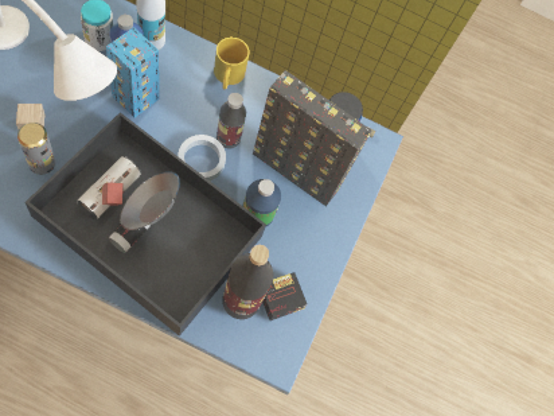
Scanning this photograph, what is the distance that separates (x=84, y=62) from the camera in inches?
52.01

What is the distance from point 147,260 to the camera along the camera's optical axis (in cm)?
144.0

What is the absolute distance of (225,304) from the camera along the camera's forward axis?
55.28 inches

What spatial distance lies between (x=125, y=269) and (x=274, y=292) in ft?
0.971

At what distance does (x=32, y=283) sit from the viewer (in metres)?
2.130

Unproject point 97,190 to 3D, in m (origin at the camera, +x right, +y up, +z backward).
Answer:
(-0.352, 0.035, -1.422)

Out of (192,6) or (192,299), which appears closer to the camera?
(192,299)

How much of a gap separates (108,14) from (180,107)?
0.811ft

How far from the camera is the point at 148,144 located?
58.73 inches

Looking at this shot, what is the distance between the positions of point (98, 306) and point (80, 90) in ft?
3.143

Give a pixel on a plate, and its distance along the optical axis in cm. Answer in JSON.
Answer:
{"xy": [149, 201], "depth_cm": 143.0}

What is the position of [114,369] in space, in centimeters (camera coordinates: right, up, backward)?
(-45.7, -45.5, -207.5)

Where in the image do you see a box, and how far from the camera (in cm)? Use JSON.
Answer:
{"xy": [284, 296], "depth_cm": 141.6}

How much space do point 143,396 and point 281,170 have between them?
890 millimetres

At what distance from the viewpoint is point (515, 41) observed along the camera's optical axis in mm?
2727

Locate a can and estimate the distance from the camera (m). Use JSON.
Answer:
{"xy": [36, 148], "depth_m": 1.367}

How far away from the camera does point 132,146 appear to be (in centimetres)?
152.5

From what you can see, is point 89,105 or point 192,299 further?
point 89,105

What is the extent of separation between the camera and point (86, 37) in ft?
5.115

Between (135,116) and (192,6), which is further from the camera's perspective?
(192,6)
